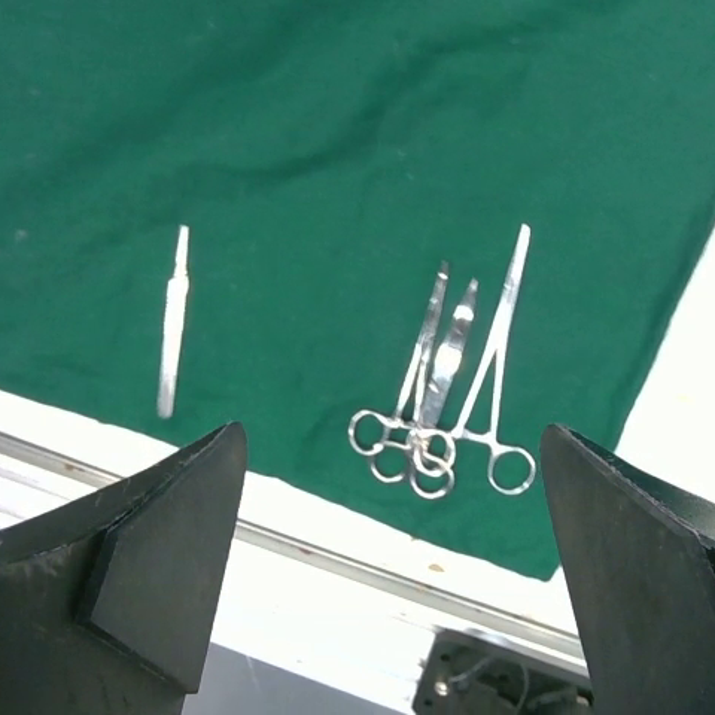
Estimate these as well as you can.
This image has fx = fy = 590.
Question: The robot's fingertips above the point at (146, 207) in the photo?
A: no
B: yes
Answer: A

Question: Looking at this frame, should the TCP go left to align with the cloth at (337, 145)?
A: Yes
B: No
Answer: A

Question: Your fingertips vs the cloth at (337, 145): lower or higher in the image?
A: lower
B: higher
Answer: A

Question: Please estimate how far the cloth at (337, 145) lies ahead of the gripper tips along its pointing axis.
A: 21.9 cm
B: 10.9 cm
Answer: A

